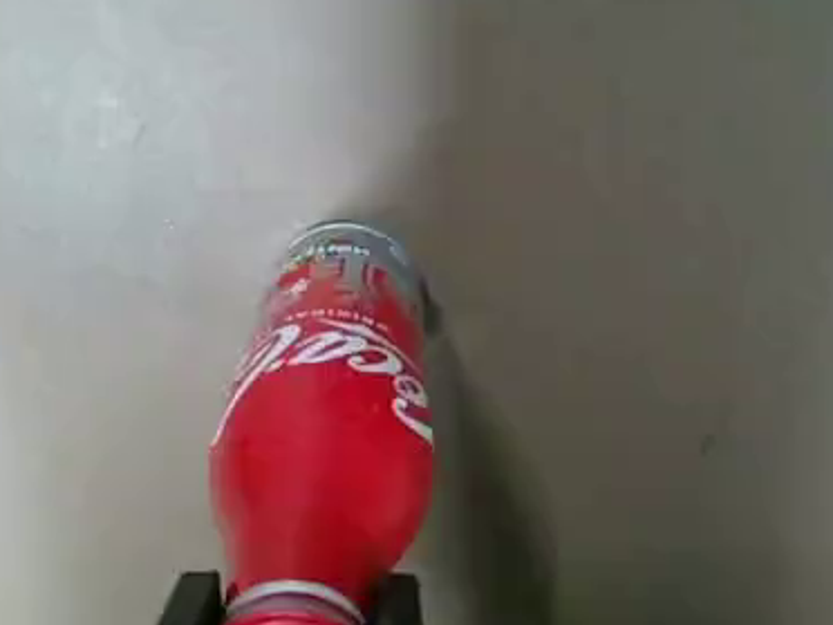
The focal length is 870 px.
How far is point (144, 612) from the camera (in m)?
0.367
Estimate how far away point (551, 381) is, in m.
0.303
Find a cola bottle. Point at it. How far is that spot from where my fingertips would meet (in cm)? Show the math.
Where the fingertips would meet: at (300, 621), depth ≈ 15.6 cm
Cola bottle: at (319, 442), depth ≈ 17.6 cm
Ahead = object depth - fingertip depth = 17.6 - 15.6 = 2.0 cm
Right of the fingertips ≈ 0.3 cm
Down from the fingertips ≈ -3.0 cm
Straight-line distance = √(ahead² + right² + down²) = √(2.0² + 0.3² + (-3.0)²) = 3.6 cm
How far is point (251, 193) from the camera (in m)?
0.286
